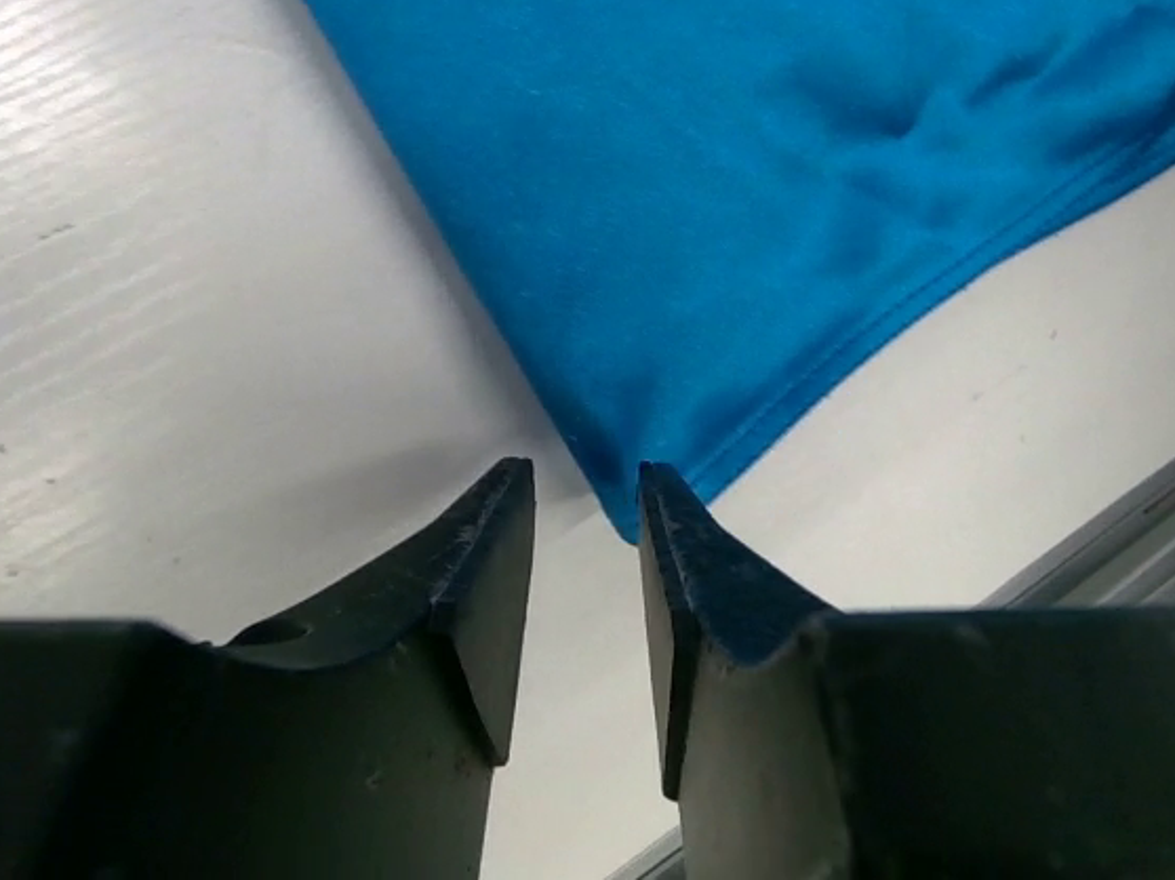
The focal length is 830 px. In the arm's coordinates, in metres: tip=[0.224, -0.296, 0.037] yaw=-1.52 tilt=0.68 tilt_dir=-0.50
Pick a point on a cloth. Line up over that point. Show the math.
Cloth: at (717, 121)
Spot straight below the gripper: (584, 476)
Gap right in the image ≈ 0.039 m
Gap up in the image ≈ 0.060 m
Image right, in the arm's axes = (cos(yaw), sin(yaw)) = (cos(-1.52), sin(-1.52)) = (0.051, -0.999)
Image up, in the arm's axes = (-sin(yaw), cos(yaw)) = (0.999, 0.051)
Move = gap right * image right + gap up * image up = 0.039 * (0.051, -0.999) + 0.060 * (0.999, 0.051) = (0.062, -0.036) m
Target = tip + move = (0.224, -0.296) + (0.062, -0.036) = (0.286, -0.332) m
Length of the move = sqrt(0.062^2 + (-0.036)^2) = 0.072 m
Lined up before the move (within 0.02 m)? 0.072 >= 0.02, so no
